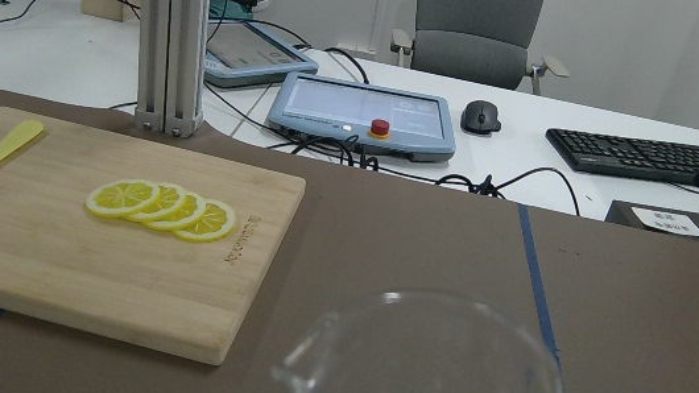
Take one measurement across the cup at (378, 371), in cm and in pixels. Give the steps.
True size ≈ 20.9 cm
Edge pixels: (273, 371), (558, 371)
Apparent size = 558 − 273 = 285 px
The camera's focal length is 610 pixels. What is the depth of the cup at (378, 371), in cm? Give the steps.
Depth = focal length × true size ÷ apparent size = 610 × 20.9 ÷ 285 = 44.7 cm
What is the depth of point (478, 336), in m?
0.47
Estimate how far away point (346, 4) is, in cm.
253.1
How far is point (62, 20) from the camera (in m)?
1.24
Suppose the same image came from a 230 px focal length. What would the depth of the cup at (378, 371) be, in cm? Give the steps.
Depth = focal length × true size ÷ apparent size = 230 × 20.9 ÷ 285 = 16.9 cm
